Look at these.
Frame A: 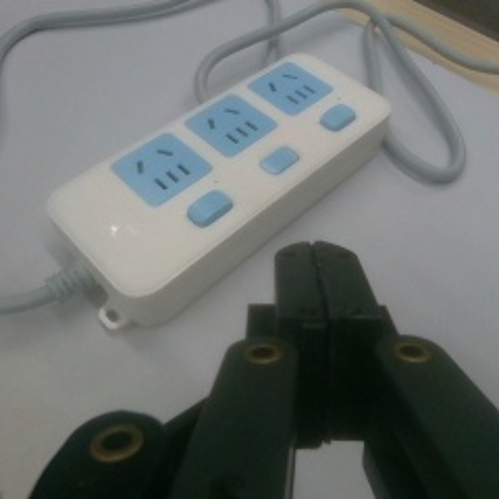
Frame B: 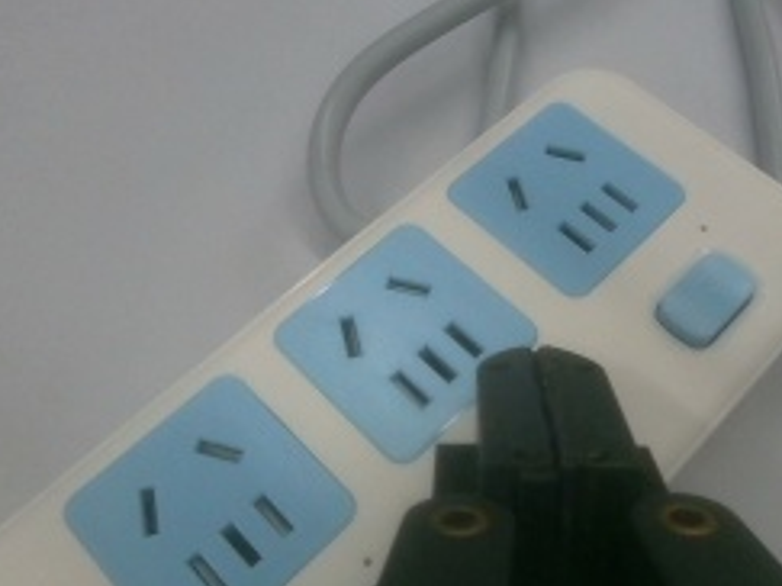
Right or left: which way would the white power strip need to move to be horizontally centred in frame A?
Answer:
Right
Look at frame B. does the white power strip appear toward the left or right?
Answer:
Right
